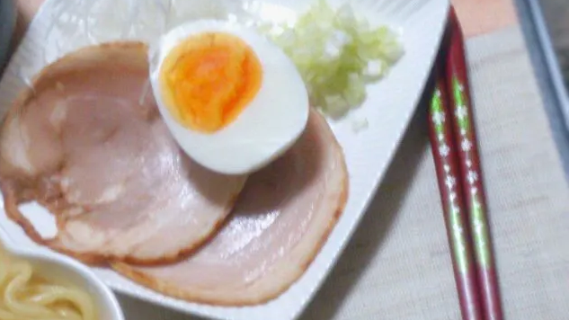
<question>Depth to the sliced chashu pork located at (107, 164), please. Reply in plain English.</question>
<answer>The distance between the lens and the sliced chashu pork located at (107, 164) is 57.0 centimeters.</answer>
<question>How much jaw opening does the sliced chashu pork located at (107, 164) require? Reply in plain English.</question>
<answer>From the image, the width of the sliced chashu pork located at (107, 164) is estimated at 8.2 centimeters.</answer>
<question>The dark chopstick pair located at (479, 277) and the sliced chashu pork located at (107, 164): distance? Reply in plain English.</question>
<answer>The distance of the dark chopstick pair located at (479, 277) from the sliced chashu pork located at (107, 164) is about 14.0 centimeters.</answer>
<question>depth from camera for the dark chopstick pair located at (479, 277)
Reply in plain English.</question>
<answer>Along the camera's viewing axis, the dark chopstick pair located at (479, 277) is 51.2 centimeters out.</answer>
